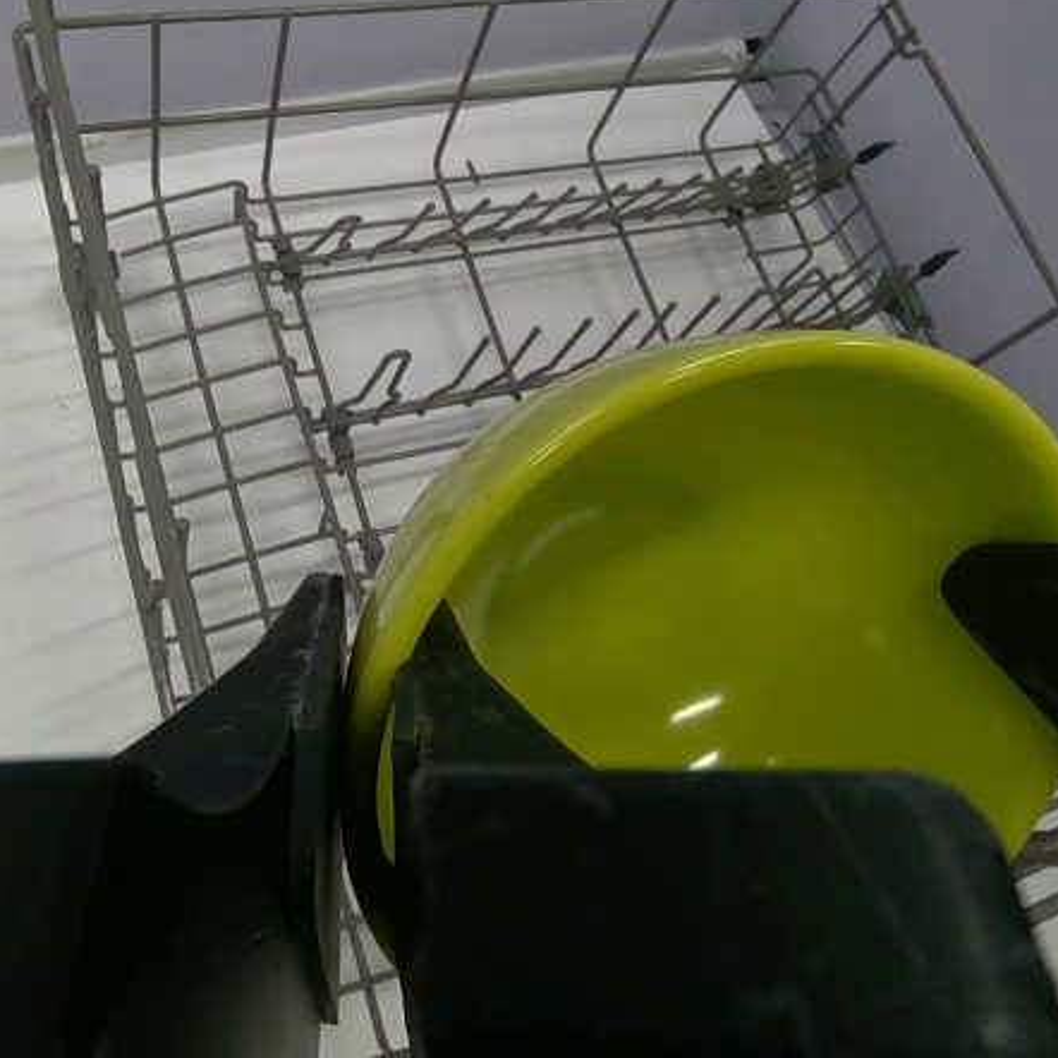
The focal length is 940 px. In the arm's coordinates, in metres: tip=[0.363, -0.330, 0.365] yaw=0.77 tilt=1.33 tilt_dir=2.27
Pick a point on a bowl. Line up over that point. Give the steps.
Bowl: pixel (750, 558)
Spot straight below the gripper: (384, 598)
Error right in the image ≈ 0.066 m
Error up in the image ≈ 0.010 m
Image right, in the arm's axes = (cos(yaw), sin(yaw)) = (cos(0.77), sin(0.77)) = (0.718, 0.696)
Image up, in the arm's axes = (-sin(yaw), cos(yaw)) = (-0.696, 0.718)
Move = error right · image right + error up · image up = 0.066 · (0.718, 0.696) + 0.010 · (-0.696, 0.718) = (0.040, 0.053) m
New position = tip + move = (0.363, -0.330) + (0.040, 0.053) = (0.403, -0.277) m
Length of the move = √(0.040² + 0.053²) = 0.066 m
Lined up already (within 0.02 m)? 0.066 ≥ 0.02, so no
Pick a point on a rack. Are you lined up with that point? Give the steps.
Rack: pixel (163, 341)
Spot straight below the gripper: (384, 598)
Error right in the image ≈ -0.060 m
Error up in the image ≈ 0.240 m
Image right, in the arm's axes = (cos(yaw), sin(yaw)) = (cos(0.77), sin(0.77)) = (0.718, 0.696)
Image up, in the arm's axes = (-sin(yaw), cos(yaw)) = (-0.696, 0.718)
Move = error right · image right + error up · image up = -0.060 · (0.718, 0.696) + 0.240 · (-0.696, 0.718) = (-0.210, 0.131) m
New position = tip + move = (0.363, -0.330) + (-0.210, 0.131) = (0.153, -0.199) m
Length of the move = √((-0.210)² + 0.131²) = 0.248 m
Lined up (within 0.02 m)? 0.248 ≥ 0.02, so no
